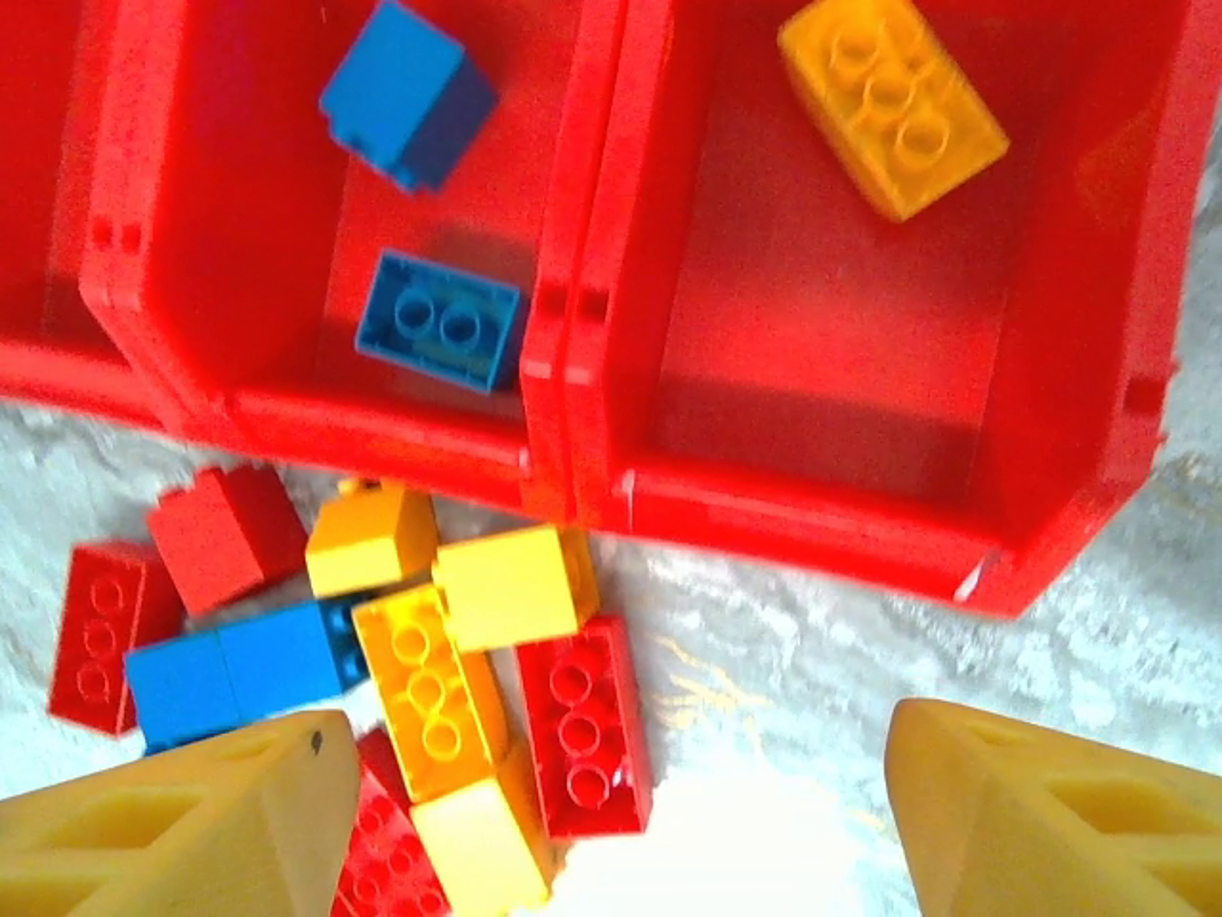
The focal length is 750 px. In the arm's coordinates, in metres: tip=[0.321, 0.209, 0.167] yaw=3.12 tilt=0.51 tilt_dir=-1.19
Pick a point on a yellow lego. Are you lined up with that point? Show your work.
Yellow lego: pixel (898, 109)
Where the gripper would land: (718, 581)
Gap right in the image ≈ 0.054 m
Gap up in the image ≈ 0.131 m
Image right, in the arm's axes = (cos(yaw), sin(yaw)) = (cos(3.12), sin(3.12)) = (-1.000, 0.022)
Image up, in the arm's axes = (-sin(yaw), cos(yaw)) = (-0.022, -1.000)
Move = gap right · image right + gap up · image up = 0.054 · (-1.000, 0.022) + 0.131 · (-0.022, -1.000) = (-0.057, -0.130) m
Goal = tip + move = (0.321, 0.209) + (-0.057, -0.130) = (0.264, 0.079) m
Distance to move = √((-0.057)² + (-0.130)²) = 0.142 m
Lined up (within 0.02 m)? 0.142 ≥ 0.02, so no
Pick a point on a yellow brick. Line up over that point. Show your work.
Yellow brick: pixel (440, 692)
Where the gripper would land: (718, 581)
Gap right in the image ≈ -0.090 m
Gap up in the image ≈ -0.036 m
Image right, in the arm's axes = (cos(yaw), sin(yaw)) = (cos(3.12), sin(3.12)) = (-1.000, 0.022)
Image up, in the arm's axes = (-sin(yaw), cos(yaw)) = (-0.022, -1.000)
Move = gap right · image right + gap up · image up = -0.090 · (-1.000, 0.022) + (-0.036) · (-0.022, -1.000) = (0.091, 0.034) m
Goal = tip + move = (0.321, 0.209) + (0.091, 0.034) = (0.412, 0.243) m
Distance to move = √(0.091² + 0.034²) = 0.097 m
Lined up already (within 0.02 m)? 0.097 ≥ 0.02, so no
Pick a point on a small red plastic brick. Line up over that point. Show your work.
Small red plastic brick: pixel (121, 600)
Where the gripper would land: (718, 581)
Gap right in the image ≈ -0.205 m
Gap up in the image ≈ -0.007 m
Image right, in the arm's axes = (cos(yaw), sin(yaw)) = (cos(3.12), sin(3.12)) = (-1.000, 0.022)
Image up, in the arm's axes = (-sin(yaw), cos(yaw)) = (-0.022, -1.000)
Move = gap right · image right + gap up · image up = -0.205 · (-1.000, 0.022) + (-0.007) · (-0.022, -1.000) = (0.205, 0.002) m
Goal = tip + move = (0.321, 0.209) + (0.205, 0.002) = (0.526, 0.211) m
Distance to move = √(0.205² + 0.002²) = 0.205 m
Lined up already (within 0.02 m)? 0.205 ≥ 0.02, so no
